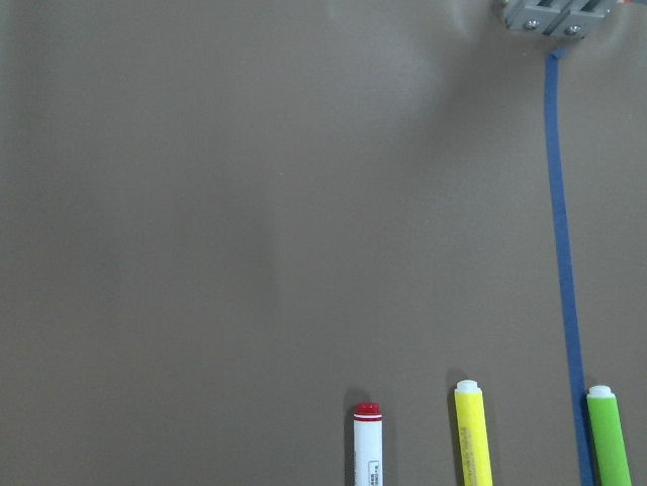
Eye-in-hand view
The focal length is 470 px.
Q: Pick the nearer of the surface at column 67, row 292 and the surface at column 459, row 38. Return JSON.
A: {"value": "surface at column 67, row 292"}
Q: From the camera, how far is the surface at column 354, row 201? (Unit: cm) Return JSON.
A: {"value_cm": 30}
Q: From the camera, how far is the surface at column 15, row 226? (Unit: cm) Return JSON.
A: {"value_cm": 26}
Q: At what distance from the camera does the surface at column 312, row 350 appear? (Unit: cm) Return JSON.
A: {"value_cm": 27}
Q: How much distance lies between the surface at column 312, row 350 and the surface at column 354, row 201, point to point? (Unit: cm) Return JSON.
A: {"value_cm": 10}
